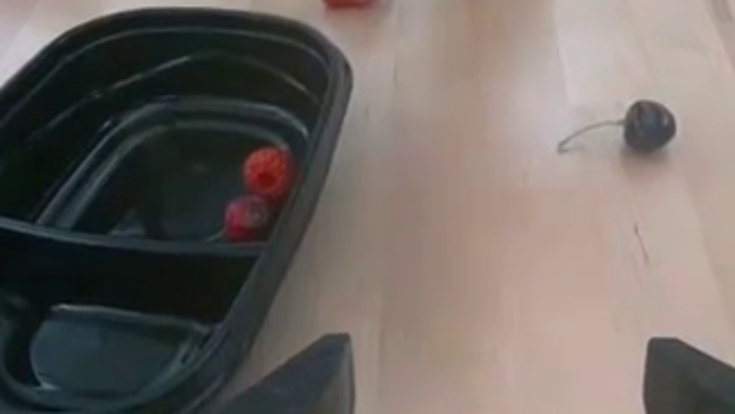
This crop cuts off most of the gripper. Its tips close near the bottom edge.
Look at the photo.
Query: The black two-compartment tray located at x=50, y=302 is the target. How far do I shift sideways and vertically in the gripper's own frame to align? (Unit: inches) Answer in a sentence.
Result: The sideways and vertical offset from the gripper's axis to the black two-compartment tray located at x=50, y=302 is 6.5in to the left and 2.4in down.
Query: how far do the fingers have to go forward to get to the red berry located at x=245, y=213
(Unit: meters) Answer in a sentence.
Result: Along the tool axis, the red berry located at x=245, y=213 sits beyond the tool tip by 0.218m.
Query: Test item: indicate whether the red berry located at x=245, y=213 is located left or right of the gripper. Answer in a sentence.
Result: Compared with the jaws, the red berry located at x=245, y=213 is off to the left.
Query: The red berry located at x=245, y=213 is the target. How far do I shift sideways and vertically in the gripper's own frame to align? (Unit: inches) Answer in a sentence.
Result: The alignment correction needed for the red berry located at x=245, y=213 in the gripper frame is 3.7in to the left and 1.4in down.
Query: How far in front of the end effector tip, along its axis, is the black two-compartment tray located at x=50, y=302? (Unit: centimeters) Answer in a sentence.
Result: For the fingertips to be even with the black two-compartment tray located at x=50, y=302, the arm must advance 17.6cm.
